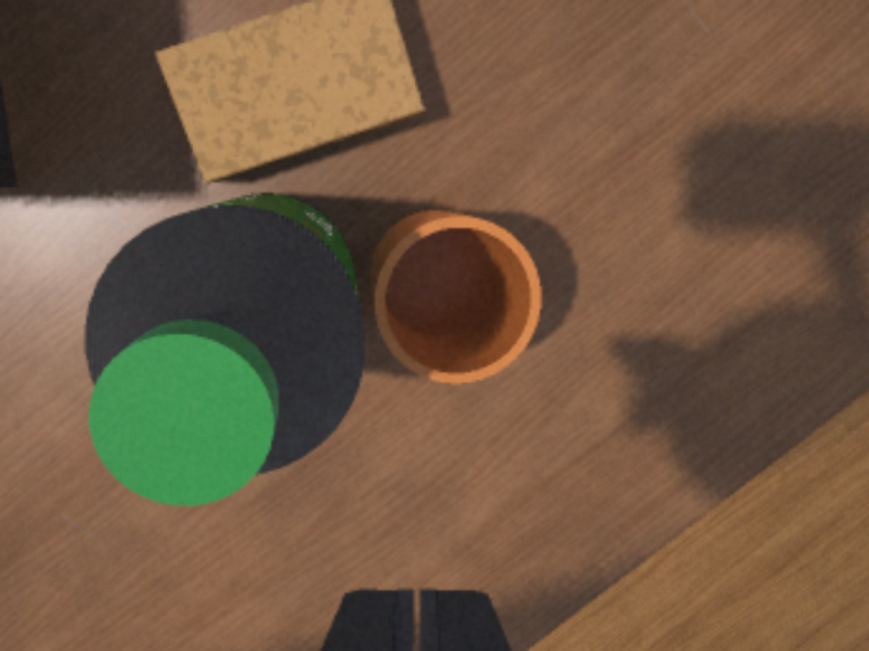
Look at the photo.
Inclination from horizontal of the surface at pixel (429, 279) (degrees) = 0
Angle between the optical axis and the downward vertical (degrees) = 13
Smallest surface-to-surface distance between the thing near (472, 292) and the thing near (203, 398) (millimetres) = 5
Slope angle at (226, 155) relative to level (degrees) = 0
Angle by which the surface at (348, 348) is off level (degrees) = 63
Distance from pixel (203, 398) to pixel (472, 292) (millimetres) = 199
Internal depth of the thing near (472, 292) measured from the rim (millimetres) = 59
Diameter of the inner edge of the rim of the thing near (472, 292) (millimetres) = 48
